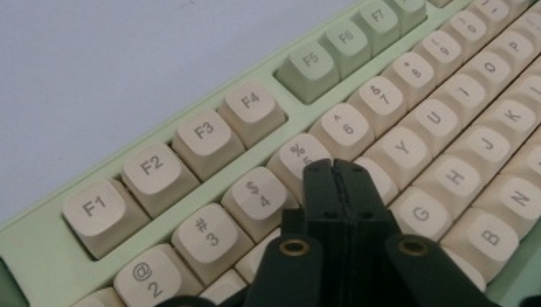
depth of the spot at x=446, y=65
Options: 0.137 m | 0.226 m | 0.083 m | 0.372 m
0.137 m

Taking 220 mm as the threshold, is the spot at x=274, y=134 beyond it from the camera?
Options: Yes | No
No

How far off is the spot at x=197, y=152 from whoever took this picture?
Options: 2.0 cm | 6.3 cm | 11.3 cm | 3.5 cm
11.3 cm

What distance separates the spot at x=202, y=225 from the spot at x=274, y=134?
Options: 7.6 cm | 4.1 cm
4.1 cm

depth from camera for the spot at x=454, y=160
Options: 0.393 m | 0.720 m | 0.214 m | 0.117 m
0.117 m

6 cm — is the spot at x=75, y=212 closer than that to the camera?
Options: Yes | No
No

